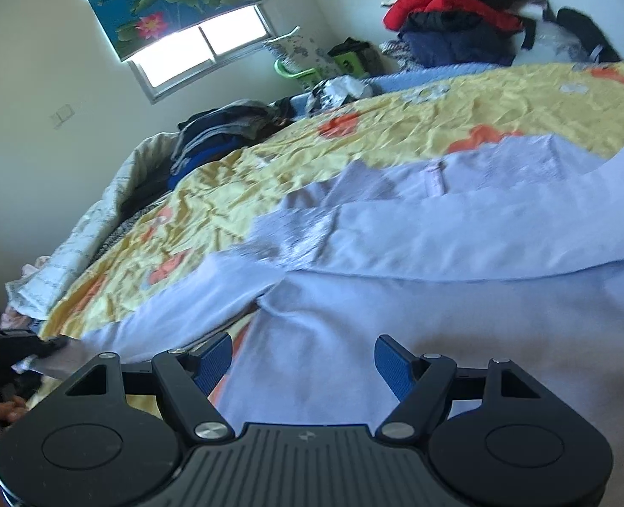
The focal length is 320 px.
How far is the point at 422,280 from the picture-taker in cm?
19.8

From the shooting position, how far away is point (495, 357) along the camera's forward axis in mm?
136

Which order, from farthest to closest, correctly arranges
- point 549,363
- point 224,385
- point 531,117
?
point 531,117, point 224,385, point 549,363

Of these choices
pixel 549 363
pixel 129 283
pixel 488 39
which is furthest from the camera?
pixel 488 39

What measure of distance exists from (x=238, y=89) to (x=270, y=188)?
6.532 ft

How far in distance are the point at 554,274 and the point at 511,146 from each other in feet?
0.59

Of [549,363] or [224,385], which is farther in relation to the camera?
[224,385]

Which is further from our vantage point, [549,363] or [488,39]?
[488,39]

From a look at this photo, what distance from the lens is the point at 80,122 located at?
1.47 m

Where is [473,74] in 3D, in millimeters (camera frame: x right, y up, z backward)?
(348, 388, -536)

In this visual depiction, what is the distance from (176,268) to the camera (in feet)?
1.26

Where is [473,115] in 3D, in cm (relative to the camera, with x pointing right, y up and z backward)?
(22.6, 19.5, -37.2)

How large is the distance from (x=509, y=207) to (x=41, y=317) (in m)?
1.06

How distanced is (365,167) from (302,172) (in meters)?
0.12

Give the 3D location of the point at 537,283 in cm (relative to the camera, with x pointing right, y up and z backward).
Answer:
(13.5, -1.7, -15.3)

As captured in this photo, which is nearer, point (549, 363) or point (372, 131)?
point (549, 363)

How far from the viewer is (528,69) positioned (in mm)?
440

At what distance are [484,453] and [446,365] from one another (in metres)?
0.04

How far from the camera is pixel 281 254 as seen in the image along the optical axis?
283 mm

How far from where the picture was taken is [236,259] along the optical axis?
0.31 meters

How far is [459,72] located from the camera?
1.829 feet

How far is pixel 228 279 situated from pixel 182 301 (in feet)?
0.20

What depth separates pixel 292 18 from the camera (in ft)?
6.83
